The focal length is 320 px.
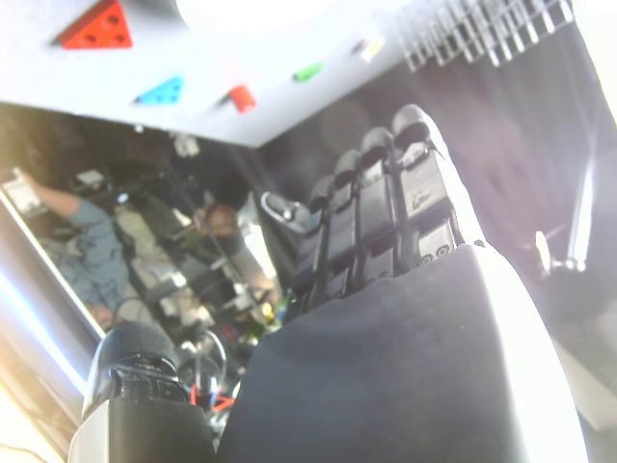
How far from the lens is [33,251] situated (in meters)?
0.453

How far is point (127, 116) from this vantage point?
0.367 metres

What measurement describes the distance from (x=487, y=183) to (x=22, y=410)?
106.2 centimetres

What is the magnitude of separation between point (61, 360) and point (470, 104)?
1032 millimetres

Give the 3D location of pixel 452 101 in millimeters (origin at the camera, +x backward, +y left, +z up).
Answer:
(-884, -345, 404)

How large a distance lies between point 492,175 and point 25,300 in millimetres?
1030

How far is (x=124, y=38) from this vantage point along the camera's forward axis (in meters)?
0.238

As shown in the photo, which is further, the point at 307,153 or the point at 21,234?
the point at 307,153

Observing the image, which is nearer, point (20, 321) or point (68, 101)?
point (68, 101)

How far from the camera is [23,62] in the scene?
21.3cm

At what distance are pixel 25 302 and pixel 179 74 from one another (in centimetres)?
36.2

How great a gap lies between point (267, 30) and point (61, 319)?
0.481 m

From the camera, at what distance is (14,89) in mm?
230

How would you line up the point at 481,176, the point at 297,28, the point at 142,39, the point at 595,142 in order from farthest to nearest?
the point at 481,176
the point at 595,142
the point at 297,28
the point at 142,39

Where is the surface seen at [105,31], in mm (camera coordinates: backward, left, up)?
(-221, 159, 153)

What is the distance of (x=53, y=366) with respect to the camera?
1.344 ft

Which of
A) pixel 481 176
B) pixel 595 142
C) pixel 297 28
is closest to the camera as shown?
pixel 297 28

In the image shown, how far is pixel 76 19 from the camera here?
20.8 cm

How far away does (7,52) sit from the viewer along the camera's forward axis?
0.198 m

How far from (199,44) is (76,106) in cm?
13.1

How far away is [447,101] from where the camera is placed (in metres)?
0.887

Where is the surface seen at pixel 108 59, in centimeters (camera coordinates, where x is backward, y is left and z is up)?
(-26.2, 18.6, 15.8)
